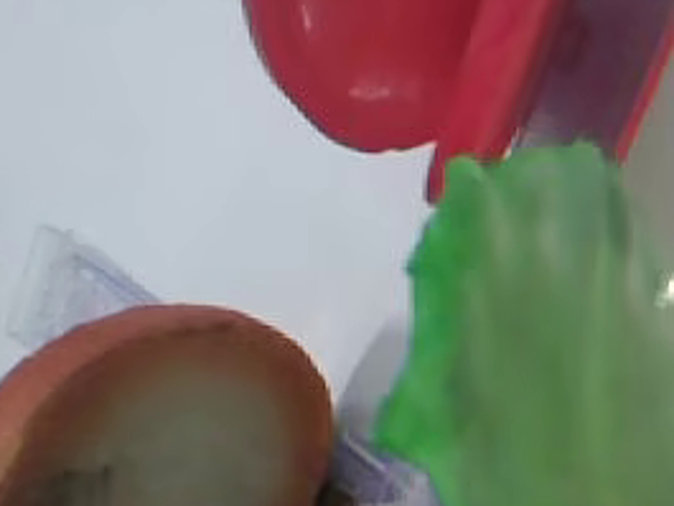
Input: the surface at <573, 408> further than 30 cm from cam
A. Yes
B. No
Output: B
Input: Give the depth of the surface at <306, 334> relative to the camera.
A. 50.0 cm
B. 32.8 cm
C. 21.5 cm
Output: B
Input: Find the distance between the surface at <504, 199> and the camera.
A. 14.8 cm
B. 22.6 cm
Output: A
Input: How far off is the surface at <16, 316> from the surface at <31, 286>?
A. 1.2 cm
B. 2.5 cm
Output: A
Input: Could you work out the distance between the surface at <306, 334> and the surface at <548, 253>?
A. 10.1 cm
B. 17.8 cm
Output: B
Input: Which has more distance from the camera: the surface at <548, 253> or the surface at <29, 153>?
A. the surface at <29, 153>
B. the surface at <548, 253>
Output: A
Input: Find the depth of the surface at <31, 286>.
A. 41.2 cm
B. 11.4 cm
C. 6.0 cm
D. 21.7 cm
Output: A
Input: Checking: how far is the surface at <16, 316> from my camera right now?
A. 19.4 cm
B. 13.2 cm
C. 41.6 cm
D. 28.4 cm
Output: C
